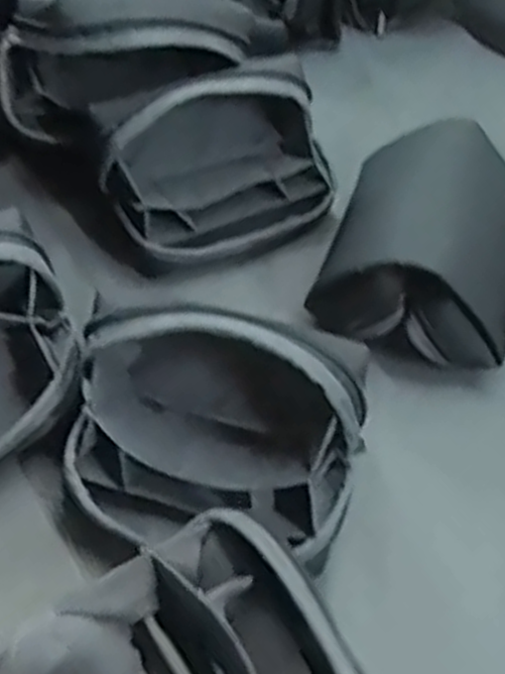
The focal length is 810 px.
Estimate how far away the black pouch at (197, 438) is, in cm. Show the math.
Opposite edges: (81, 392), (362, 440)
Actual span ~ 15.8 cm
Span in the image = sqrt((362 - 81)**2 + (440 - 392)**2) = 285 px
Distance from the camera = focal length * actual span / span in the image = 810 * 15.8 / 285 = 44.9 cm
